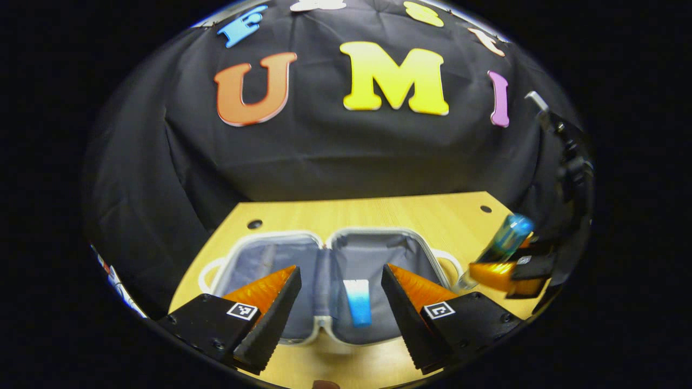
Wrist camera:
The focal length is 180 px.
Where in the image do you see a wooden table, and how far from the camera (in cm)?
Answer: [378, 210], 52.4 cm
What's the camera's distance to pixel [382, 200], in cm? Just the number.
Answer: 57.3
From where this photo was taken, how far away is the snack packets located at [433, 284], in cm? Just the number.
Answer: no snack packets in view
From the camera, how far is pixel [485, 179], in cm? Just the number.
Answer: 53.9
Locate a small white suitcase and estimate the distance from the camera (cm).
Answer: [373, 231], 34.6 cm
